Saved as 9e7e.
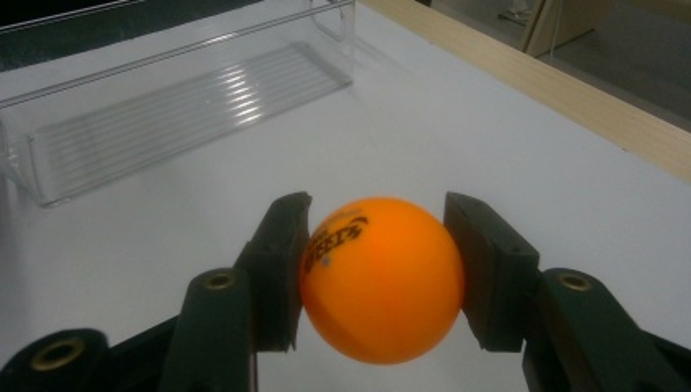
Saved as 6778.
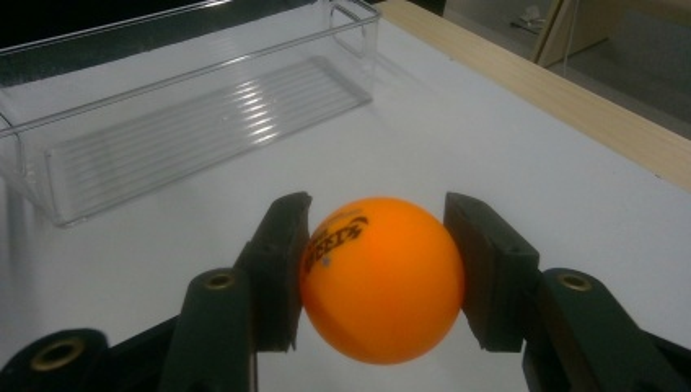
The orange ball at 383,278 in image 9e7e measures 3.6 cm across.
